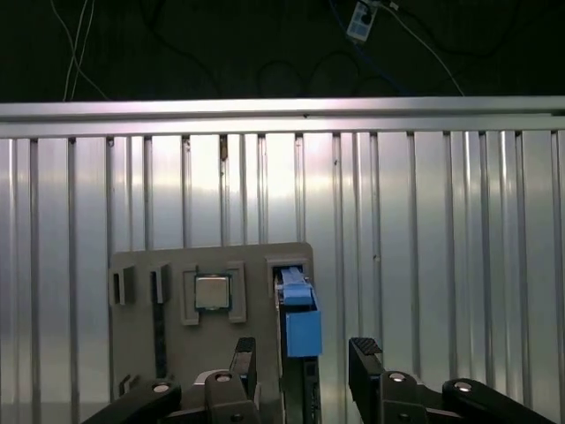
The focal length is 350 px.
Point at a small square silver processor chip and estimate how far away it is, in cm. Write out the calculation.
Pixel: (210, 287)
Edges: (195, 292), (229, 292)
Span in pixels = 229 - 195 = 34 px
Actual span ≈ 3.3 cm
Distance from the camera = focal length * actual span / span in pixels = 350 * 3.3 / 34 = 34.0 cm
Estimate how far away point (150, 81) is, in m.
1.19
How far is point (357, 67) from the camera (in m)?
1.21
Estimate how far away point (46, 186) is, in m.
0.36
